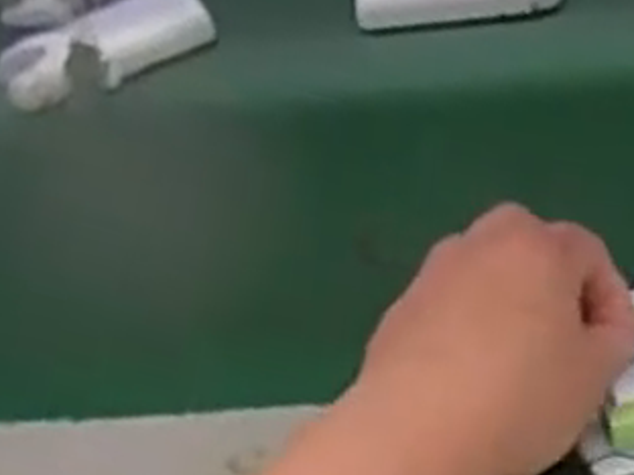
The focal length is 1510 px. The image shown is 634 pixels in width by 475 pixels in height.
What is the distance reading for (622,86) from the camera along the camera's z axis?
0.65m

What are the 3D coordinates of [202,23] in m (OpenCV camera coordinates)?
(-0.051, -0.097, 0.697)

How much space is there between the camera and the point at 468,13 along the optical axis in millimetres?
677

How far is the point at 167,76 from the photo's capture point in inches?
26.52

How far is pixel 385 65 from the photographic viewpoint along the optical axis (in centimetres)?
67.3

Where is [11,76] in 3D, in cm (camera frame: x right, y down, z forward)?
(-13.0, -7.0, 67.6)

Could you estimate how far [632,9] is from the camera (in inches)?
26.13

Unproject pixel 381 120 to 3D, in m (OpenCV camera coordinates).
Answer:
(0.028, -0.051, 0.656)

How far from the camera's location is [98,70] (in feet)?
2.20

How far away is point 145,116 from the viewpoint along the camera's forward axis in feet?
2.16

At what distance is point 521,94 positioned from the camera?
655 millimetres

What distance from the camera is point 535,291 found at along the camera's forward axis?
1.437 ft
